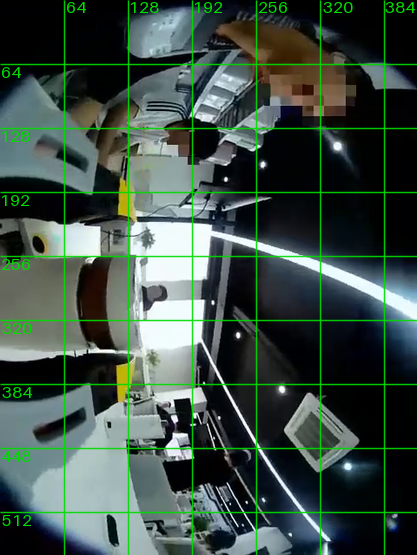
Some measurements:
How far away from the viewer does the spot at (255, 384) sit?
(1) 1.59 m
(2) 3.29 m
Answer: (2) 3.29 m
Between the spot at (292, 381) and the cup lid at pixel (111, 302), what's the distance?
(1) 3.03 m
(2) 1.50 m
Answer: (1) 3.03 m
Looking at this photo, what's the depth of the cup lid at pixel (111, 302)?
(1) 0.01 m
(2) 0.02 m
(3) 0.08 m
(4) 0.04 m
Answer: (3) 0.08 m
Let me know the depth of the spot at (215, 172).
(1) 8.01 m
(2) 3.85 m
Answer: (2) 3.85 m
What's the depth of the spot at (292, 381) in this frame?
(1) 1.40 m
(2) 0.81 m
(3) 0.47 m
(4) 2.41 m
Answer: (4) 2.41 m
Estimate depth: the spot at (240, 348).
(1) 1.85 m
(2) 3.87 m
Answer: (2) 3.87 m
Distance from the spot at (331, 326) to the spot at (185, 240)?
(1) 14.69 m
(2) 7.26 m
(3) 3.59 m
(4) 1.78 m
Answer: (3) 3.59 m
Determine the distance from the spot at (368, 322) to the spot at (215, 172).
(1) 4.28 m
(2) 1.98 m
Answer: (1) 4.28 m
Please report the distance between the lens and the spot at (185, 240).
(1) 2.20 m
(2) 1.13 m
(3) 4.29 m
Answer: (3) 4.29 m
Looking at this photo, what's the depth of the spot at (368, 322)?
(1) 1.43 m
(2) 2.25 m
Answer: (1) 1.43 m
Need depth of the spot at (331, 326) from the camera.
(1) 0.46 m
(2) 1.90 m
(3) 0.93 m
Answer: (2) 1.90 m
